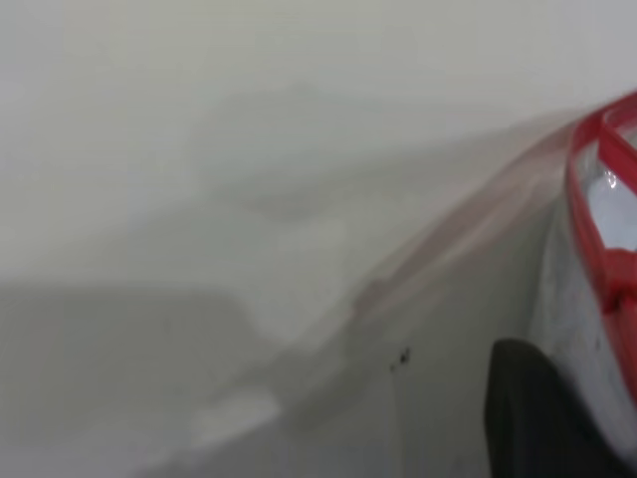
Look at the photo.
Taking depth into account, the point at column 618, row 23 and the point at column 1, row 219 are 24.9 cm apart.
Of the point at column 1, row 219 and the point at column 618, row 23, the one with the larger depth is the point at column 618, row 23.
